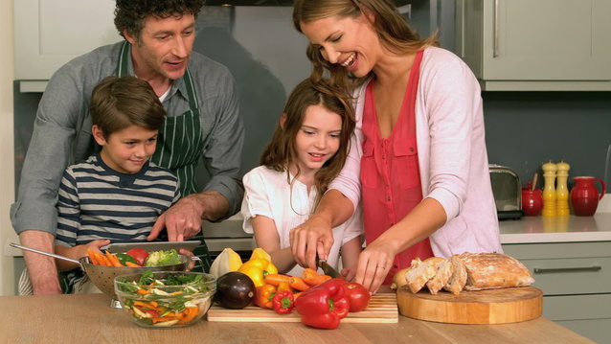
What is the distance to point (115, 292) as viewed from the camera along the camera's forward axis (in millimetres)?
1717

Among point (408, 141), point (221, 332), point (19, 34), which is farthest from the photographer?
point (19, 34)

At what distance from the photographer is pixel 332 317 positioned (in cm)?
156

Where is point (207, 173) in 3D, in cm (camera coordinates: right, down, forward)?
(-44, 1, 363)

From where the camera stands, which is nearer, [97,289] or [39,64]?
[97,289]

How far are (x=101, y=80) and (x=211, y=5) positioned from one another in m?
1.22

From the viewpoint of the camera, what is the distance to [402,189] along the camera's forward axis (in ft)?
6.97

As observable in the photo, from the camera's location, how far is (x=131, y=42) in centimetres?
252

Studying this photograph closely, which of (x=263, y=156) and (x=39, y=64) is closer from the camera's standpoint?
(x=263, y=156)

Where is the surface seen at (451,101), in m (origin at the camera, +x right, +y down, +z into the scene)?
(0.35, -0.17, 1.94)

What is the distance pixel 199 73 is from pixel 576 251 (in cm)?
162

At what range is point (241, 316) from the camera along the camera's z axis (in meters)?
1.66

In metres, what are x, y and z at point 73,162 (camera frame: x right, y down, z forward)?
(-0.76, -0.03, 2.64)

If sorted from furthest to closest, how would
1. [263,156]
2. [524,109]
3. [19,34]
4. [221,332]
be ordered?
[524,109] → [19,34] → [263,156] → [221,332]

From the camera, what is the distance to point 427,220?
5.96ft

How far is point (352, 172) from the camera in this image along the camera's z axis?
224 centimetres

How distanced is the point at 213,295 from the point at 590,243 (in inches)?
80.1

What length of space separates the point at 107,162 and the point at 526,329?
139 cm

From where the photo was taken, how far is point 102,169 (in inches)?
96.2

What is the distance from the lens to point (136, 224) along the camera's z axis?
7.98ft

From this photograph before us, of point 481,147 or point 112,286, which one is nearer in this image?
point 112,286

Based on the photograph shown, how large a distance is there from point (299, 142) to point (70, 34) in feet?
4.45

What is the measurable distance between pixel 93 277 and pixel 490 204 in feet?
3.30
